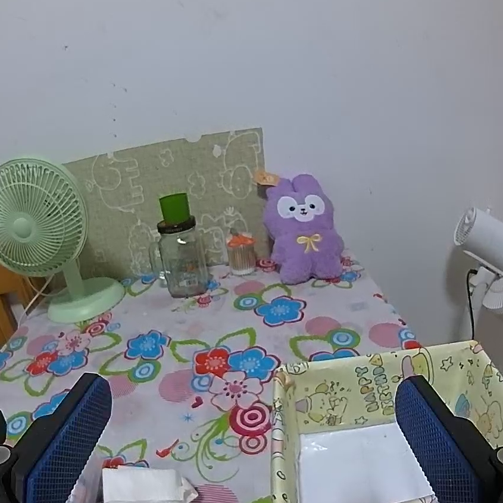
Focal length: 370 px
1. Does the width of the purple plush rabbit at (300, 216) exceed 0.09 m?
yes
2. What is the depth value of the purple plush rabbit at (300, 216)? Roughly is fine.
about 0.67 m
